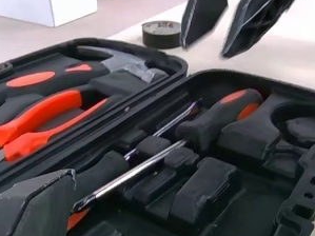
Operator: What's the camera's distance to the dark tape roll at pixel <159, 34>? Reply in plain English.
Robot: Estimated at 486 millimetres.
Operator: Tell me the distance from the viewpoint to the surface at <3, 65>. Reply in plain English.
Robot: It's roughly 376 millimetres from the lens.
Operator: Tell which is farther away: the surface at <20, 135> or the surface at <99, 89>. Reply in plain English.
Robot: I think the surface at <99, 89>.
